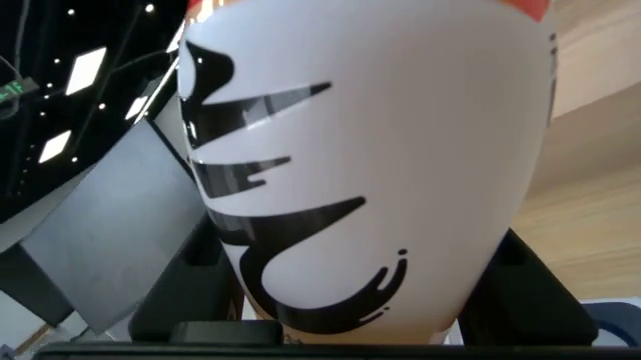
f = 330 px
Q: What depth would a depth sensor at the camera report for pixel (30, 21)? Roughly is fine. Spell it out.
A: eight feet
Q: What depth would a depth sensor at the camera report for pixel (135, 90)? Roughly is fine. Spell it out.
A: twelve feet
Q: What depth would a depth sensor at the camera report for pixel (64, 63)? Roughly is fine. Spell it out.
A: nine feet
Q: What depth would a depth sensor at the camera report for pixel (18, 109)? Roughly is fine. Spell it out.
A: nine feet
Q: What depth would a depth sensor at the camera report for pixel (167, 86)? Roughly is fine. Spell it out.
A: thirteen feet
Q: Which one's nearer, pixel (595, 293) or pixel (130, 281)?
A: pixel (595, 293)
